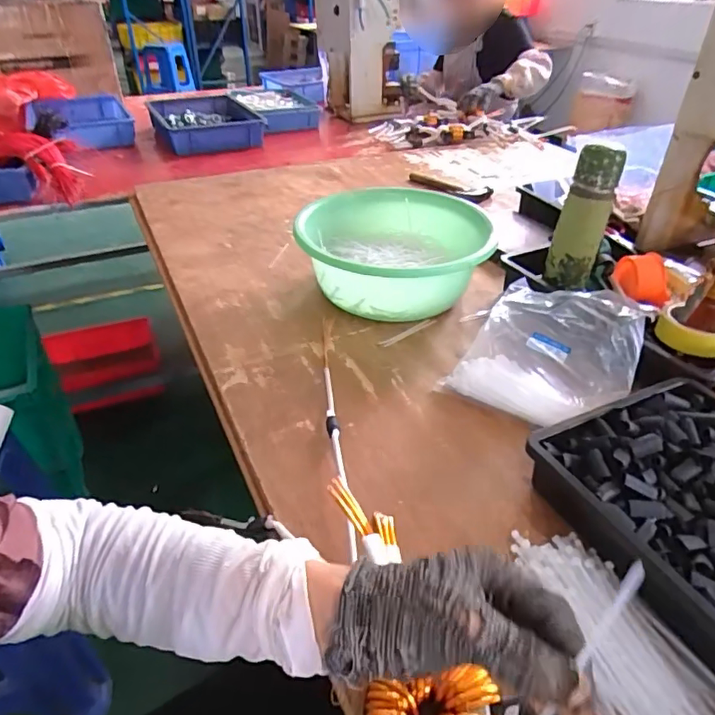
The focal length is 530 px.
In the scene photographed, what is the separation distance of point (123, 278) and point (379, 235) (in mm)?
1703

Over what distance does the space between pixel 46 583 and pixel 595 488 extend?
1.469ft

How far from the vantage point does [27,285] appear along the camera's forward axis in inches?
90.62

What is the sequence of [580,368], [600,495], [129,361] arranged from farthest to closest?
[129,361] → [580,368] → [600,495]

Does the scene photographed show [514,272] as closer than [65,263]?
Yes

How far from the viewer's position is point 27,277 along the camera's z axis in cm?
227.1

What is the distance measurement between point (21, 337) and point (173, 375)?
441 millimetres

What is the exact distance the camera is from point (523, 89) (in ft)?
5.641

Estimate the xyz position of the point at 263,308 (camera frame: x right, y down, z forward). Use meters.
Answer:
(-0.150, -0.079, 0.848)

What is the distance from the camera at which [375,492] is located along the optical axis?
1.840 feet

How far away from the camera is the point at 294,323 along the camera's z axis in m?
0.814

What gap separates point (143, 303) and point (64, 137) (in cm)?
95.9

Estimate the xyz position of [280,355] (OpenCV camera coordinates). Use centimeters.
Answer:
(-11.0, -0.3, 75.9)

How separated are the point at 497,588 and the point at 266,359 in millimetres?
525

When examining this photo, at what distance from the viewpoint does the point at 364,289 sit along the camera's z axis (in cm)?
75.5

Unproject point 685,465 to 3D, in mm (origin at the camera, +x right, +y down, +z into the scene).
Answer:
(325, 107, 525)

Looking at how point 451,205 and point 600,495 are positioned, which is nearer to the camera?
point 600,495

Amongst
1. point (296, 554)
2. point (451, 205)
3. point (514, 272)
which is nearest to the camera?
point (296, 554)

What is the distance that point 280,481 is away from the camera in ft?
1.857

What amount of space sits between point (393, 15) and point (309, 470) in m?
1.729

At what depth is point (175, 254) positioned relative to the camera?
991mm

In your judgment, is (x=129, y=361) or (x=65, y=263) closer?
(x=129, y=361)

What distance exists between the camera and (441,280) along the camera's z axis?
73.1cm
